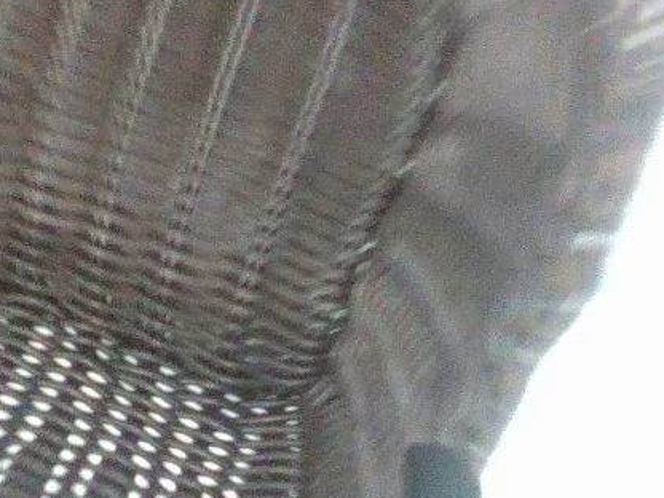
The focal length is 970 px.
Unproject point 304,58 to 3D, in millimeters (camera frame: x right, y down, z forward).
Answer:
(-8, -54, 278)

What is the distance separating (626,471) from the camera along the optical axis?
0.314 metres

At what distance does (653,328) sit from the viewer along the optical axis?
301 mm

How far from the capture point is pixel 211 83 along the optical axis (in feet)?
0.924

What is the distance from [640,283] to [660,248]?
12 millimetres

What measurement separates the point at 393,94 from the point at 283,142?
0.113 feet

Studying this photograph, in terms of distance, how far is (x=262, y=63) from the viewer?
27.9 cm

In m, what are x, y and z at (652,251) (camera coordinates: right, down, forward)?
(0.094, 0.001, 0.296)

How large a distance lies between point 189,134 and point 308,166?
0.037 m

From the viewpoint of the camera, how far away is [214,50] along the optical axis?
11.01 inches

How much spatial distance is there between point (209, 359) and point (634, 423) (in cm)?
13.4

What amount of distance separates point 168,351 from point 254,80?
87mm

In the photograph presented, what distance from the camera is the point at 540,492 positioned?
31.9 centimetres

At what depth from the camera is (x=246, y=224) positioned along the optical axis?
289 mm

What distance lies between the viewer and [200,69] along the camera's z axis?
0.921ft

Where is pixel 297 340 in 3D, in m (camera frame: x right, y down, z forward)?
(-0.010, 0.028, 0.295)

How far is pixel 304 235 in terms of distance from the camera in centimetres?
28.9
